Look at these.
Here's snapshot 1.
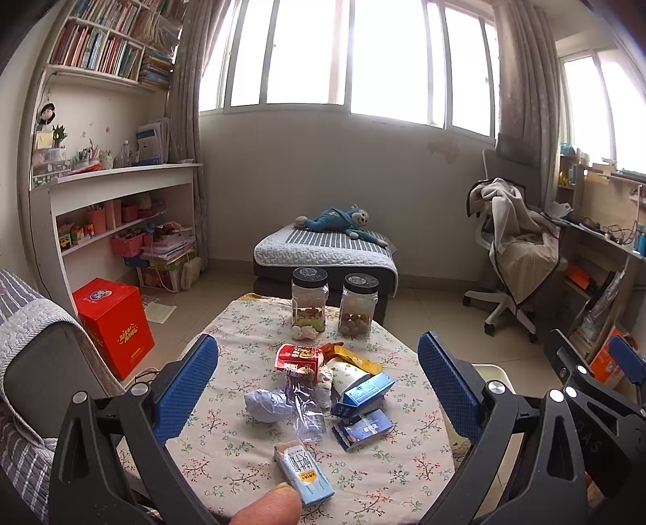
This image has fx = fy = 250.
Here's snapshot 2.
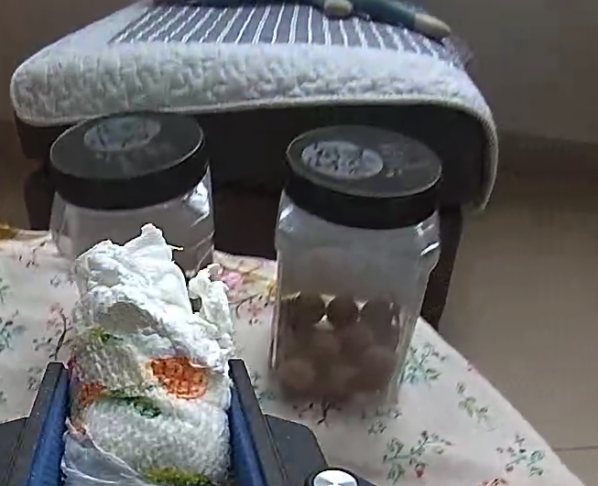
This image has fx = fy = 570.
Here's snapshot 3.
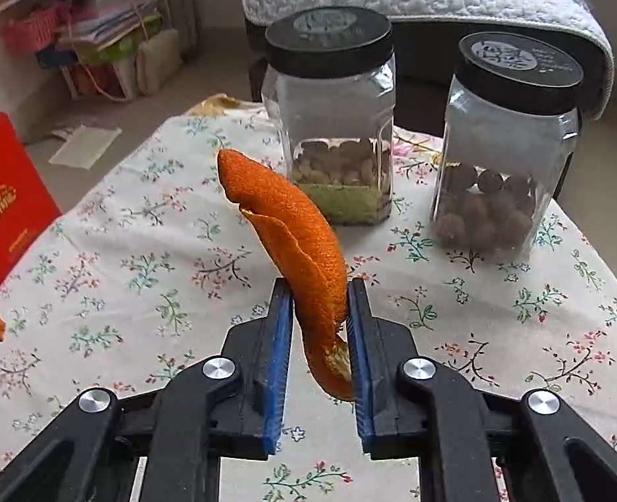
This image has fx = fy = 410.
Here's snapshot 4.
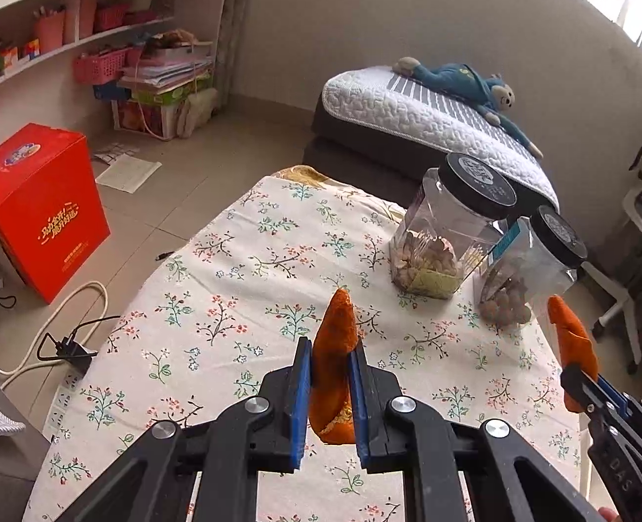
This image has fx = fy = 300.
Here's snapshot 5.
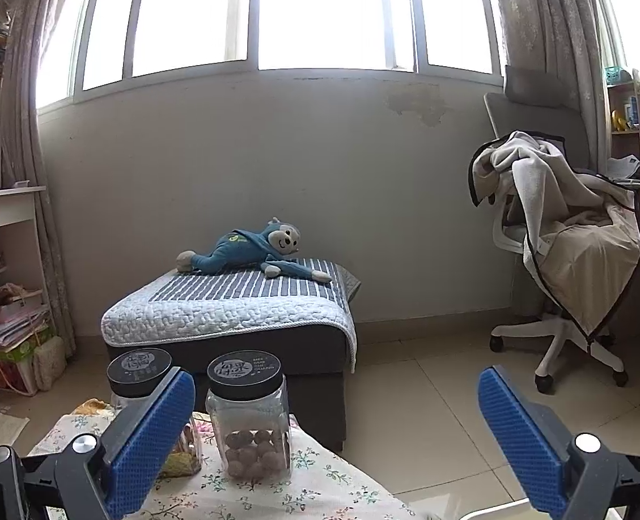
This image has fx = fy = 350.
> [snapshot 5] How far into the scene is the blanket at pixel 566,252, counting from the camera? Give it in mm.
around 762 mm
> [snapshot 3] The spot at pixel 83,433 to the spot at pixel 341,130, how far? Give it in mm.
around 259 mm
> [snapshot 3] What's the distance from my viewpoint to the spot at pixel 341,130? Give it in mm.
around 281 mm
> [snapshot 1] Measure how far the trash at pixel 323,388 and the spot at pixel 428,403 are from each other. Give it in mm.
around 240 mm
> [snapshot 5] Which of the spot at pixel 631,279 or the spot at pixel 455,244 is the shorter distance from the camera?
the spot at pixel 631,279
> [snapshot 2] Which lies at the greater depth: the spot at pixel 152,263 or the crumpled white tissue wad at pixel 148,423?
the spot at pixel 152,263
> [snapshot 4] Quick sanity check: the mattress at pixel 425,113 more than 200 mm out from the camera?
yes
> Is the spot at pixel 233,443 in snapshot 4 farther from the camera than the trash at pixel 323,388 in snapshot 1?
no
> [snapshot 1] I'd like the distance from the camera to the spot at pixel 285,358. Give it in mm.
around 478 mm
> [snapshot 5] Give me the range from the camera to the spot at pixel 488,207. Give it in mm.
around 1305 mm
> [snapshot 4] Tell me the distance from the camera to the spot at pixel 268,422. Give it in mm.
around 72 mm
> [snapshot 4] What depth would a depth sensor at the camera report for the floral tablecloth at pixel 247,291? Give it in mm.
around 323 mm
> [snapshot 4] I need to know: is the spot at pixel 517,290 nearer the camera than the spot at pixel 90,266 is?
yes
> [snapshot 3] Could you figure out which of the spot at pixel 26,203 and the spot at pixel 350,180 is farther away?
the spot at pixel 26,203
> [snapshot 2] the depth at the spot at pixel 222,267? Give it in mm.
around 477 mm
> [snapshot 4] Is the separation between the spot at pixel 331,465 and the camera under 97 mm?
no
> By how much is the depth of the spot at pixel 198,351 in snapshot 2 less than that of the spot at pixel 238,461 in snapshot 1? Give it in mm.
207 mm
